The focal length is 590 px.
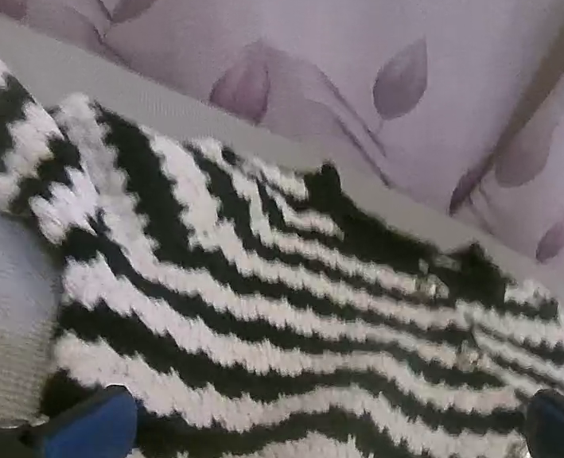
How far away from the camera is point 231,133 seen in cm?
50.1

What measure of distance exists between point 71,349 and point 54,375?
15mm

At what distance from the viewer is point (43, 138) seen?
26.2 cm

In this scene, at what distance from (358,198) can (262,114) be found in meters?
0.136

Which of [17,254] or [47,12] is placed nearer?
[17,254]

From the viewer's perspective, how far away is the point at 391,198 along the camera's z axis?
58.5cm

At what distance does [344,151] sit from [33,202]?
1.369 feet

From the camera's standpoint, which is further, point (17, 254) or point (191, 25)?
point (191, 25)

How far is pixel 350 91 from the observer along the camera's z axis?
58.1 cm

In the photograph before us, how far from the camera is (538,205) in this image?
0.668 metres

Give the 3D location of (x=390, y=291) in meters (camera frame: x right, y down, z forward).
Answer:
(0.068, 0.039, 0.360)

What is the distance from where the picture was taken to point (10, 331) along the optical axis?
0.186 metres

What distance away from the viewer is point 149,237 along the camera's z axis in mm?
274

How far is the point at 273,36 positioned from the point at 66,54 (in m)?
0.194

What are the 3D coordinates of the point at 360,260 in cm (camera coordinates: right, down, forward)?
(5.1, 2.1, 38.0)

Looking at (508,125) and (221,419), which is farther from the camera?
(508,125)

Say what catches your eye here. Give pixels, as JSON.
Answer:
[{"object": "small black-and-white zigzag knitted sweater", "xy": [311, 326]}]

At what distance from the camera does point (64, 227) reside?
0.798ft
